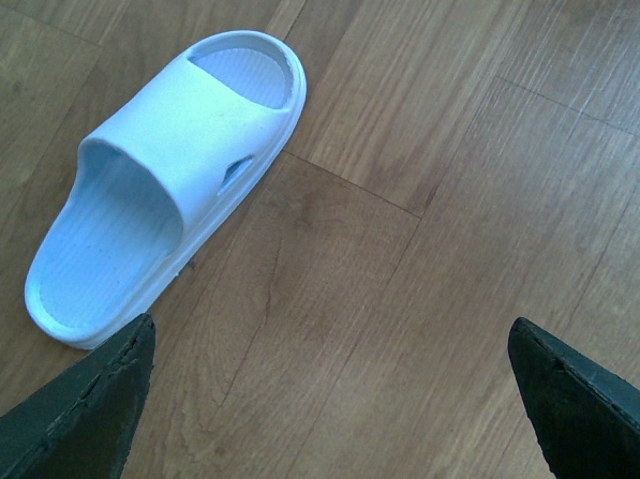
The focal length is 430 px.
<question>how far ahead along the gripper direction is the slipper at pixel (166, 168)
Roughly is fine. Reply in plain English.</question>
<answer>The forward offset of the slipper at pixel (166, 168) from the gripper's fingertips along the approach axis is 6 in.</answer>
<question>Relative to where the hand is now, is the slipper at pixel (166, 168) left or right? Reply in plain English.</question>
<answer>In the photo, the slipper at pixel (166, 168) is found to the left of the gripper.</answer>
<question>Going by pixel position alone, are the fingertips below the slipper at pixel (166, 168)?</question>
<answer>Yes.</answer>
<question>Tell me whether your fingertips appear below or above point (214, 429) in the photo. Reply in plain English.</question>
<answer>The fingertips appear above point (214, 429) in the photo.</answer>
